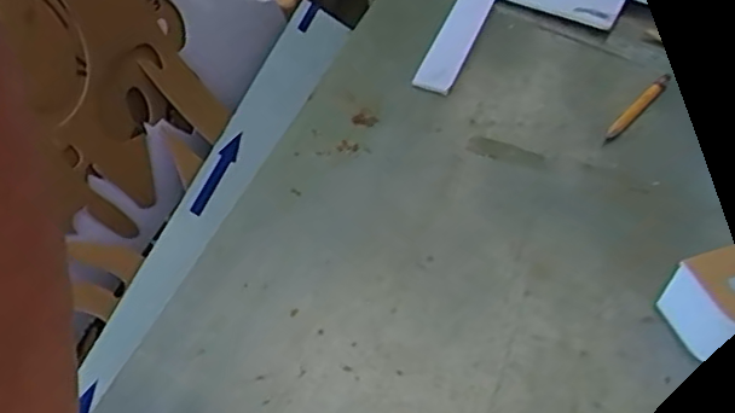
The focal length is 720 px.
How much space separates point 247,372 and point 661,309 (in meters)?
0.237

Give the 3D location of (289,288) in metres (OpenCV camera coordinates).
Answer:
(-0.045, 0.047, 0.414)

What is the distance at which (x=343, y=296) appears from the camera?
409 mm

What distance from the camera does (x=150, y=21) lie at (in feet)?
4.343

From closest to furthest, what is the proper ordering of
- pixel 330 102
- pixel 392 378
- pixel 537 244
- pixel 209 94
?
pixel 392 378 < pixel 537 244 < pixel 330 102 < pixel 209 94

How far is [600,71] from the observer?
555 millimetres

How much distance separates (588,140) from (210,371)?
0.302 metres

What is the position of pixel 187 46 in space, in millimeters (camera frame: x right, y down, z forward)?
(-374, -334, 1492)

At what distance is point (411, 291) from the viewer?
0.416m

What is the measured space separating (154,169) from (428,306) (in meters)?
1.038

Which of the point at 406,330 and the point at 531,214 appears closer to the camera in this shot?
the point at 406,330

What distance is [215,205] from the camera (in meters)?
1.319

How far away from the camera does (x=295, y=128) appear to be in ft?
1.600

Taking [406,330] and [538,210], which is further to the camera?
[538,210]

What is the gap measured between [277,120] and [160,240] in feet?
1.215

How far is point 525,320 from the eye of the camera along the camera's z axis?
1.328 feet

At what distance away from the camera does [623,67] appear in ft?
1.823

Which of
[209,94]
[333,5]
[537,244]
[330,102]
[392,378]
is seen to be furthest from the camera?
[333,5]

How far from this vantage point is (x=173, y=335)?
1.266ft

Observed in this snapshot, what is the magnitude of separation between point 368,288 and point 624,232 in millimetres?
168

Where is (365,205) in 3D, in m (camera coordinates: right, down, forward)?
(-0.001, 0.000, 0.460)

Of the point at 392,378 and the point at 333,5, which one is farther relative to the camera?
the point at 333,5

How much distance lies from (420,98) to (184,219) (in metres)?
0.882
